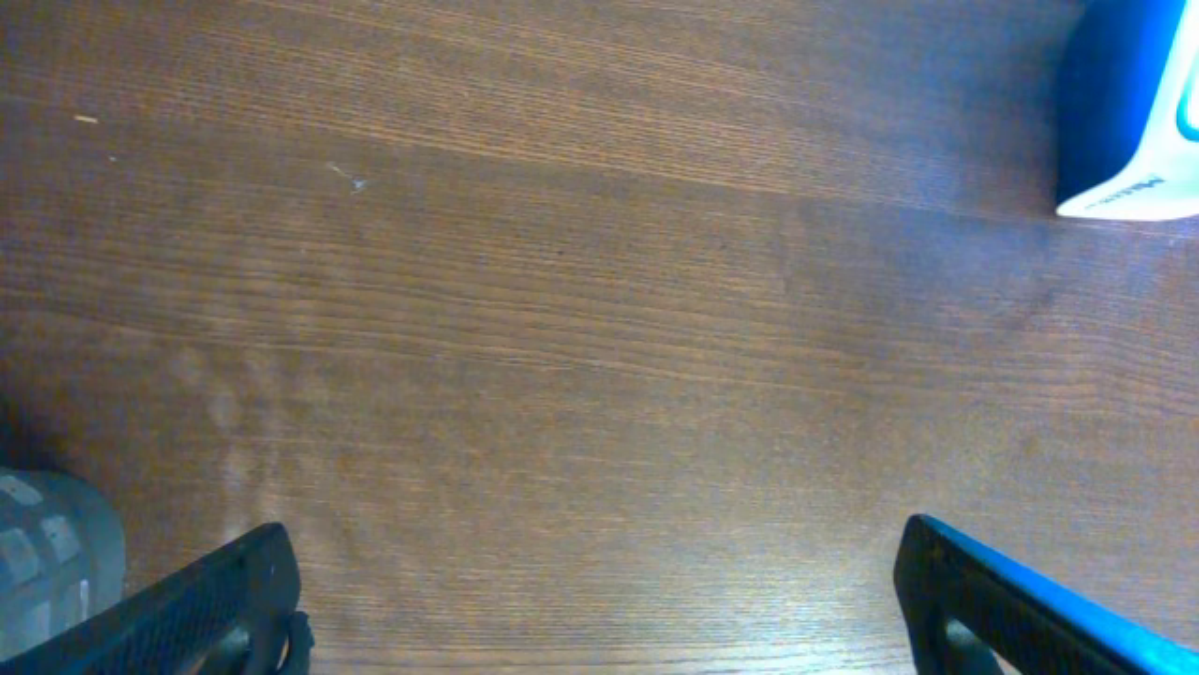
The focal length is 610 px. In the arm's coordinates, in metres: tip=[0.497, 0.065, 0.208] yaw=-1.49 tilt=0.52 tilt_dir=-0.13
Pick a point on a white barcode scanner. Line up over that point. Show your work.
White barcode scanner: at (1130, 66)
Spot straight below the gripper: (549, 426)
Offset right in the picture ≈ 0.285 m
Offset up in the picture ≈ 0.182 m
Picture right, in the arm's axes = (cos(yaw), sin(yaw)) = (cos(-1.49), sin(-1.49)) = (0.081, -0.997)
Picture up, in the arm's axes = (-sin(yaw), cos(yaw)) = (0.997, 0.081)
Move = offset right · picture right + offset up · picture up = 0.285 · (0.081, -0.997) + 0.182 · (0.997, 0.081) = (0.205, -0.269) m
New position = tip + move = (0.497, 0.065) + (0.205, -0.269) = (0.702, -0.204) m
Length of the move = √(0.205² + (-0.269)²) = 0.338 m
Lined up to begin with (within 0.02 m)? 0.338 ≥ 0.02, so no
